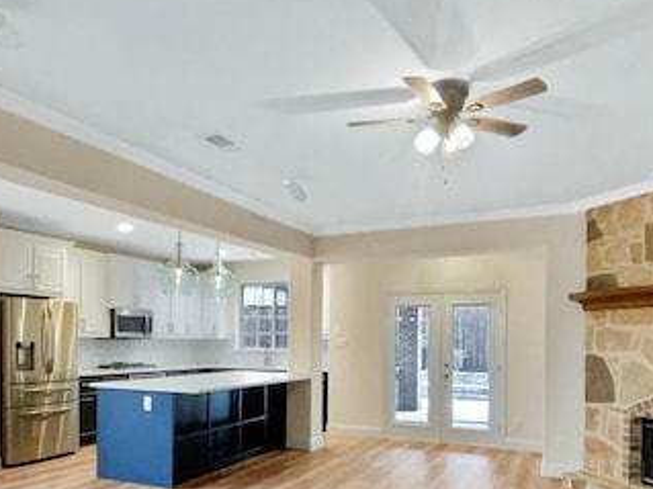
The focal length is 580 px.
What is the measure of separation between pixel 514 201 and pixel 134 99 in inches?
149

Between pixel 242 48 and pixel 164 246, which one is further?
pixel 164 246

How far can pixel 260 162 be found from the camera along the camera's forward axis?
4.26 m

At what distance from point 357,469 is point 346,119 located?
3.77 metres

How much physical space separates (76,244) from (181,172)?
372 centimetres

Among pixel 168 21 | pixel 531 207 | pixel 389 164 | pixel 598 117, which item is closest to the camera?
pixel 168 21

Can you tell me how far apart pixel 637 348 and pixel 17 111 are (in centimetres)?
488

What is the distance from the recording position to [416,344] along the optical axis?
25.2ft

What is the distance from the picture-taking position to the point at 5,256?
5934 millimetres

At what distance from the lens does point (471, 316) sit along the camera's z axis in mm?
7448

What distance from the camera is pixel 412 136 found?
12.5ft

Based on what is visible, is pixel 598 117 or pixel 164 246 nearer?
pixel 598 117

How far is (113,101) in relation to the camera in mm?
3126

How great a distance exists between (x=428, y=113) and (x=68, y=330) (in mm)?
4835

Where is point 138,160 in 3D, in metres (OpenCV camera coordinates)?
(-1.29, -0.55, 3.96)

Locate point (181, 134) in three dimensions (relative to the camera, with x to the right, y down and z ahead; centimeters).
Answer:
(-91, -66, 364)

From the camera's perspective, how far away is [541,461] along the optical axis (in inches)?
240

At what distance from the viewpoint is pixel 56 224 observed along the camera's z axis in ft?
21.2

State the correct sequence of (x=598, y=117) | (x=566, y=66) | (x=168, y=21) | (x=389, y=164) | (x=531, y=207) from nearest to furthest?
(x=168, y=21), (x=566, y=66), (x=598, y=117), (x=389, y=164), (x=531, y=207)

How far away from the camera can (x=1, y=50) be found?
2535 mm

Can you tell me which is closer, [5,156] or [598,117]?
[5,156]

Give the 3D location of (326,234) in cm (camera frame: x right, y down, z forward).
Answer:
(-3, -8, 689)

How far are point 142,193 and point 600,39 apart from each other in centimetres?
282
